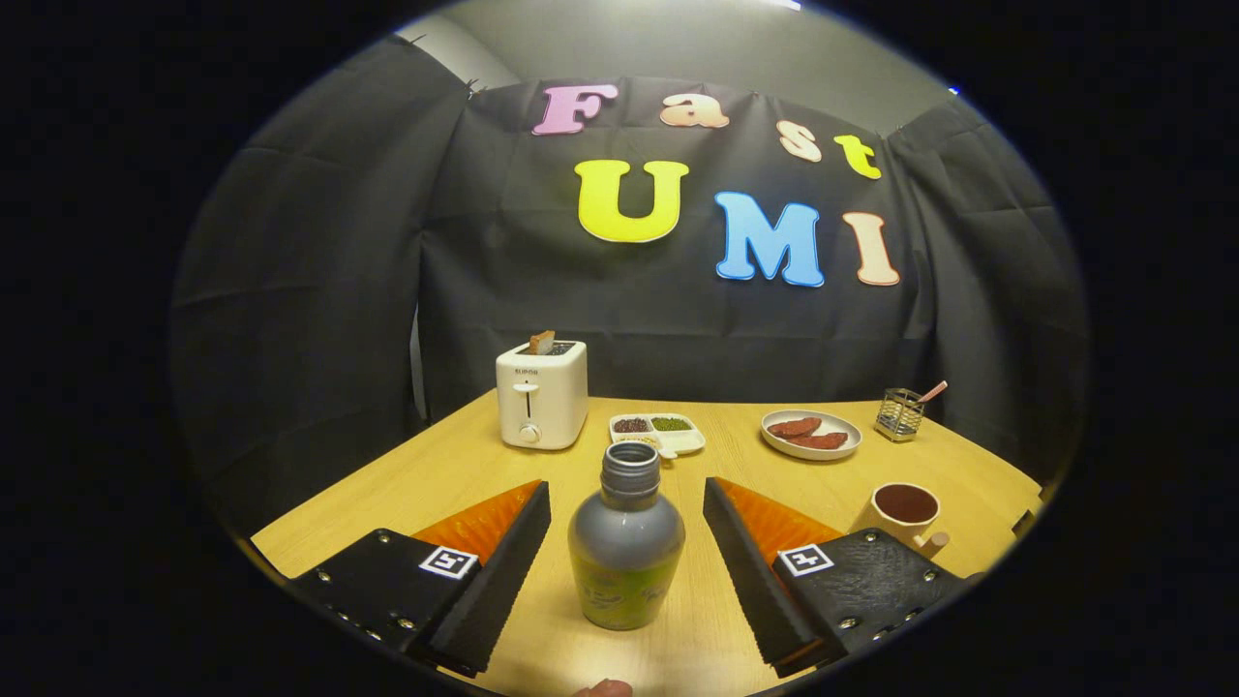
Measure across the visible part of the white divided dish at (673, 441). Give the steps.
Actual size ≈ 15.5 cm
Opposite edges: (611, 437), (702, 434)
Apparent size = √((702 - 611)² + (437 - 434)²) = 91 px
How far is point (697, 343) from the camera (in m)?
0.78
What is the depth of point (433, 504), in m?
0.28
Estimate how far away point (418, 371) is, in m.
0.82
